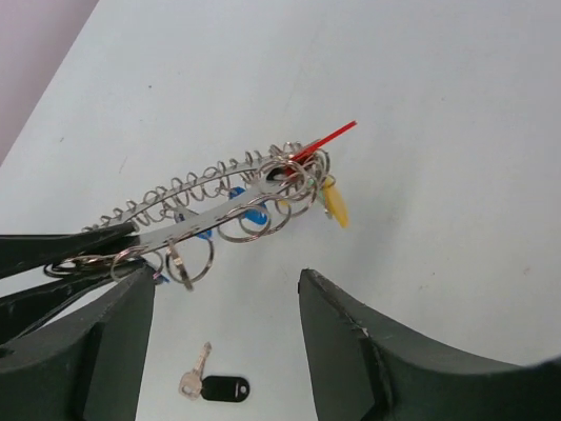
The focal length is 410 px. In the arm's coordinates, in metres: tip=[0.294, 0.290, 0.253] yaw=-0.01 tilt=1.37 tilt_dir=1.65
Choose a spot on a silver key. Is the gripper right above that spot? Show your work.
Silver key: pixel (189, 383)
Where the gripper would land: (349, 367)
Error right in the image ≈ -0.149 m
Error up in the image ≈ -0.006 m
Image right, in the arm's axes = (cos(yaw), sin(yaw)) = (cos(-0.01), sin(-0.01)) = (1.000, -0.010)
Image up, in the arm's axes = (-sin(yaw), cos(yaw)) = (0.010, 1.000)
Move = error right × image right + error up × image up = -0.149 × (1.000, -0.010) + (-0.006) × (0.010, 1.000) = (-0.149, -0.005) m
New position = tip + move = (0.294, 0.290) + (-0.149, -0.005) = (0.145, 0.285) m
Length of the move = √((-0.149)² + (-0.005)²) = 0.149 m
Lined up (within 0.02 m)? 0.149 ≥ 0.02, so no
